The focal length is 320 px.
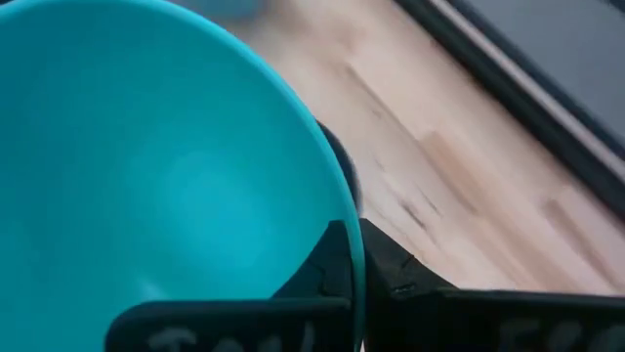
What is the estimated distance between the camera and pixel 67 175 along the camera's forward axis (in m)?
0.13

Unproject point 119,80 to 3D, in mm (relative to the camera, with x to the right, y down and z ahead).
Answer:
(-73, -37, 119)

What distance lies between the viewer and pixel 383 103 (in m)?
0.33

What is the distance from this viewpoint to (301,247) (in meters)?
0.12

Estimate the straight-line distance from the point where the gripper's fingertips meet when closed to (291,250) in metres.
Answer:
0.03

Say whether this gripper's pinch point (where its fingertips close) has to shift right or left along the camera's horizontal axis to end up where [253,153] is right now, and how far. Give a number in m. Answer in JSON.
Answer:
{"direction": "left", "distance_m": 0.034}

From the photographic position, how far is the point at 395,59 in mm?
348

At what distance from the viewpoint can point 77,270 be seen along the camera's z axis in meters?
0.14

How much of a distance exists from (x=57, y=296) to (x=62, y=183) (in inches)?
1.87

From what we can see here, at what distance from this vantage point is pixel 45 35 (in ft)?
0.34

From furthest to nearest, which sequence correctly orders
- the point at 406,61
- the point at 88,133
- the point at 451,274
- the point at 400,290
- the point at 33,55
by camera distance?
the point at 406,61 > the point at 451,274 > the point at 88,133 > the point at 33,55 > the point at 400,290

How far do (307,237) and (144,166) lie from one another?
7.9 centimetres

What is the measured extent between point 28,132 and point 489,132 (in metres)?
0.35

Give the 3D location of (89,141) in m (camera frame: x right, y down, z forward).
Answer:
(-0.092, -0.015, 0.130)

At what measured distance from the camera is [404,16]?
362 mm

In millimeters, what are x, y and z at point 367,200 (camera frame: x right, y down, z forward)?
(52, 23, 305)

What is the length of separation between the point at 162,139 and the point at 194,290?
7.0 cm

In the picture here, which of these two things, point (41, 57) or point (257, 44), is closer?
point (41, 57)

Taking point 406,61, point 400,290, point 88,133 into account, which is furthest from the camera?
point 406,61

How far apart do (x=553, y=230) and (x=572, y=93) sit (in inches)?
5.72

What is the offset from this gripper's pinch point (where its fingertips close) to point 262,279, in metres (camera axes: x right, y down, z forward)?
(-0.032, 0.024, 0.024)

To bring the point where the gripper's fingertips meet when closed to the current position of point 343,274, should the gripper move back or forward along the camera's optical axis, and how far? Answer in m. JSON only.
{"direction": "back", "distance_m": 0.041}

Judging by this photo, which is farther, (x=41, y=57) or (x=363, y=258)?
(x=41, y=57)

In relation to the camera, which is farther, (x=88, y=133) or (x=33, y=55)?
(x=88, y=133)

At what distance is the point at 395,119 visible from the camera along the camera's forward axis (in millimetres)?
329

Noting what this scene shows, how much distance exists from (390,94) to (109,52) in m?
0.28

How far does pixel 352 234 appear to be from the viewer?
0.290 feet
